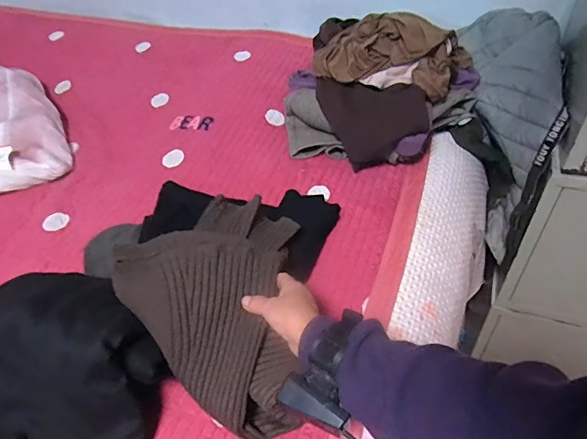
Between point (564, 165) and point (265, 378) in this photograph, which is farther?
point (564, 165)

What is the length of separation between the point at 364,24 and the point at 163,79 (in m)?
0.503

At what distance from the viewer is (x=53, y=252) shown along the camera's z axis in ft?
2.377

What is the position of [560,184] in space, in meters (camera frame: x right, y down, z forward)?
(0.445, -0.059, 0.716)

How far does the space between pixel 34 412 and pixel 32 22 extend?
45.96 inches

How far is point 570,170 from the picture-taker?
703mm

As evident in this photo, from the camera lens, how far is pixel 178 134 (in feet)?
2.869

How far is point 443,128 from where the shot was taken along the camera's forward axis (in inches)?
34.73

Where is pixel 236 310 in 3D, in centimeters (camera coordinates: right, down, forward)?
(-6.6, 10.7, 52.0)

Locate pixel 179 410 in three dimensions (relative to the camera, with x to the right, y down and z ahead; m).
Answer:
(-0.136, 0.229, 0.533)

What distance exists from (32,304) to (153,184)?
11.95 inches

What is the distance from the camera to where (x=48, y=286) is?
1.893 ft

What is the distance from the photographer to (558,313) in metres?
0.919

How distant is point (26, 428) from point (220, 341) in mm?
233

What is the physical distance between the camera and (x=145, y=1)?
124.8cm

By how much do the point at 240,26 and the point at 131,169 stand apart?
59.3cm

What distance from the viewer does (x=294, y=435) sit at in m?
0.505

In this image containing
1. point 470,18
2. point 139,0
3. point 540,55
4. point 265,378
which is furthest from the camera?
point 139,0

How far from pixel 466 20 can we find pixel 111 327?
97.5 cm

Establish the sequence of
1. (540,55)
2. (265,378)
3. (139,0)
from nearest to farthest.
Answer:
(265,378) < (540,55) < (139,0)

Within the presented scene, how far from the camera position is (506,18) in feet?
2.877

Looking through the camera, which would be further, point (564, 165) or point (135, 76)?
point (135, 76)

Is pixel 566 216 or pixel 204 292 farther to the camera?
pixel 566 216
